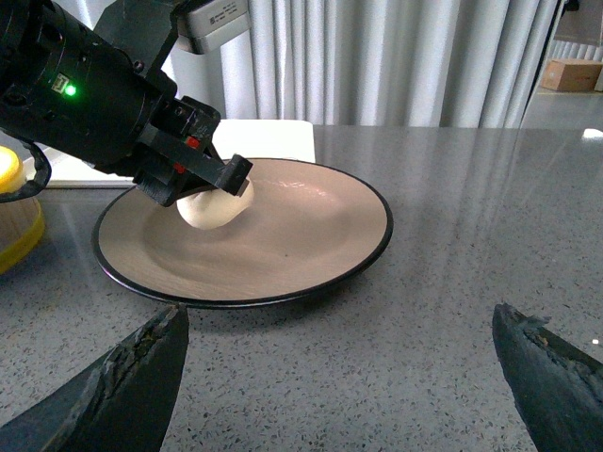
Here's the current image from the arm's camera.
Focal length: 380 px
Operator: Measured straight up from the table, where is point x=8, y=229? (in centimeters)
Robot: 2.9 centimeters
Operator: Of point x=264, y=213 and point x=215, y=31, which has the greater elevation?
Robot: point x=215, y=31
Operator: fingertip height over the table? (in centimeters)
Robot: 11.6 centimeters
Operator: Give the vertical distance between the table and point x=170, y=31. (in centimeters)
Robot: 17.8 centimeters
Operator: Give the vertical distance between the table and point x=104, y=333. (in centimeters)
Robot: 0.0 centimeters
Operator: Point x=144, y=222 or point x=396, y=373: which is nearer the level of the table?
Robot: point x=396, y=373
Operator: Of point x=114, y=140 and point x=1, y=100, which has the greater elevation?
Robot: point x=1, y=100
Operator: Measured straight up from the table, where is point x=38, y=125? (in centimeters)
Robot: 14.1 centimeters
